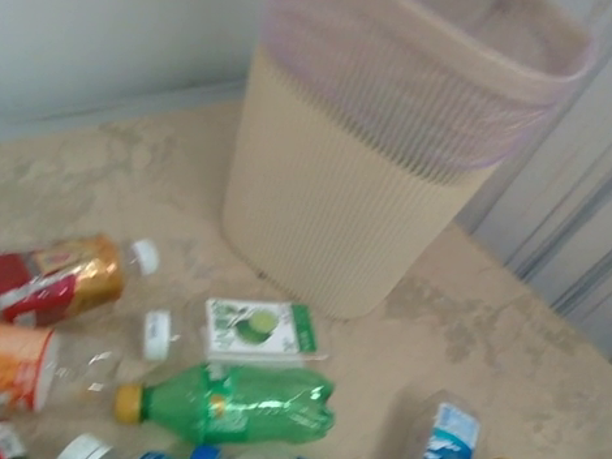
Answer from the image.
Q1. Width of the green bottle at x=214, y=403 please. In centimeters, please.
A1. 5.5

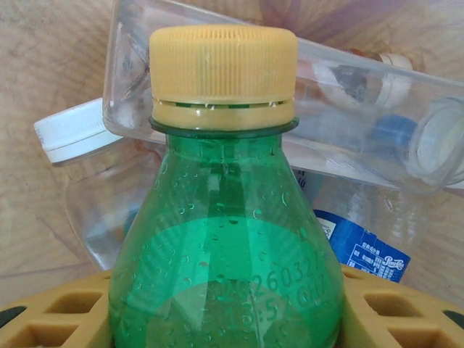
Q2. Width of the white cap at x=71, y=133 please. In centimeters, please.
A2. 1.8

